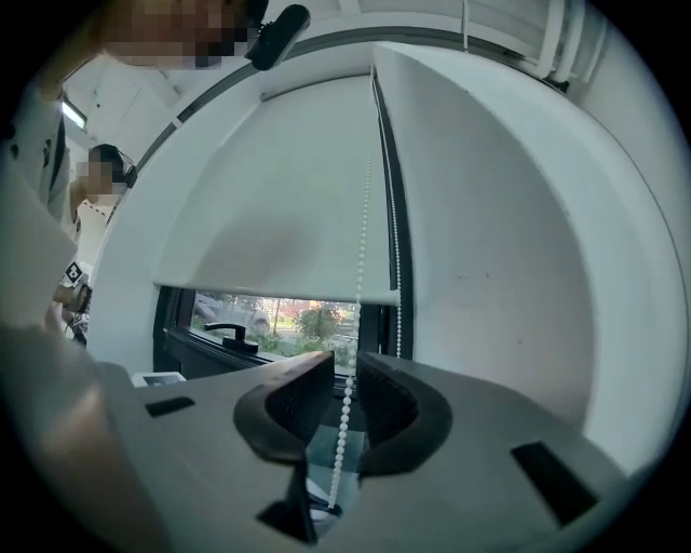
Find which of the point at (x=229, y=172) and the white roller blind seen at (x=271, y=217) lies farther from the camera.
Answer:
point at (x=229, y=172)
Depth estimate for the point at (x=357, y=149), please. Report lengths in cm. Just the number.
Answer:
34
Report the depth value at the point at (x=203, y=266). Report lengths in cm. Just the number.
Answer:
31
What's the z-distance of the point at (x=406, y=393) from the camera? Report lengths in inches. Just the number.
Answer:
2
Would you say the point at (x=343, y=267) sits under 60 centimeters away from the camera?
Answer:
Yes.
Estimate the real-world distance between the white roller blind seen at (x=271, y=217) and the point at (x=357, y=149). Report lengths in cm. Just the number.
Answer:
26
